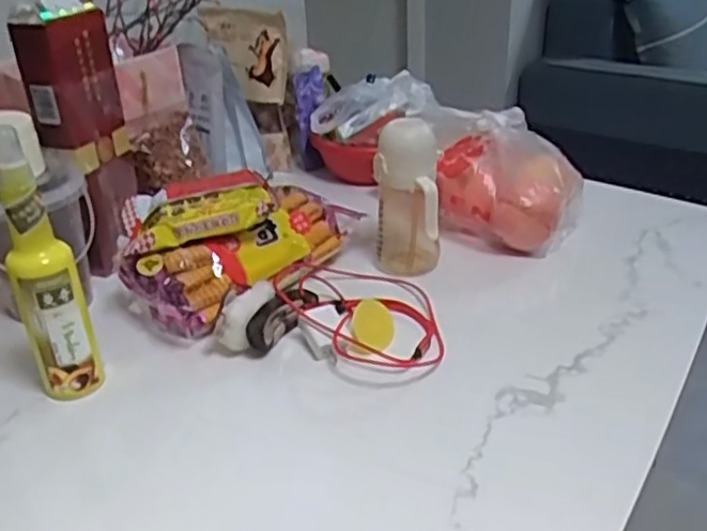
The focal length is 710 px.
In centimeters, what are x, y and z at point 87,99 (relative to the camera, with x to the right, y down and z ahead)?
(-28.8, -18.0, 79.2)

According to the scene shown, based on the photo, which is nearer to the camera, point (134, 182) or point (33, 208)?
point (33, 208)

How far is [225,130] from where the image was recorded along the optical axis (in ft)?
3.319

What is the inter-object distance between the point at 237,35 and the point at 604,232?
2.024ft

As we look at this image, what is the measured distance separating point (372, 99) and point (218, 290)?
405 millimetres

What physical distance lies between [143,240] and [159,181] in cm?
21.1

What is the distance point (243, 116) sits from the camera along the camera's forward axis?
1023 mm

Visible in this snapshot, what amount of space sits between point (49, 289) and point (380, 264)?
0.369 metres

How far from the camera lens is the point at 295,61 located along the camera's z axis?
1090 mm

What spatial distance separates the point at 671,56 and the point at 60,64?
195.5cm

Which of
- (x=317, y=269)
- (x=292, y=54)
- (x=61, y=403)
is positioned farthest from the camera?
(x=292, y=54)

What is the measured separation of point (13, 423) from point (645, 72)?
2118mm

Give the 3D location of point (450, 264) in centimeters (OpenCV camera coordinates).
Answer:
(11.5, -0.1, 83.7)

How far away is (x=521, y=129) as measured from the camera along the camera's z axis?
0.877 m

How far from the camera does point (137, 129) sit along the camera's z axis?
3.012ft

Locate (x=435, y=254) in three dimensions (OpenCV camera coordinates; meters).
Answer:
(0.100, -0.014, 0.860)

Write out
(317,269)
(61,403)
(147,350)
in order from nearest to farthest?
(61,403) → (147,350) → (317,269)

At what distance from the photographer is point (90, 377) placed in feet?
2.145

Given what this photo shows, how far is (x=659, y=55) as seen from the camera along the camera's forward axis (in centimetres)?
218.3

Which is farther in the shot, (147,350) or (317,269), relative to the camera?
(317,269)

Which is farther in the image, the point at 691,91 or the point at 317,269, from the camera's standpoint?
the point at 691,91

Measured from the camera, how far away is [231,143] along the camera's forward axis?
1.034 meters

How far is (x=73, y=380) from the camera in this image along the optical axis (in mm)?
645
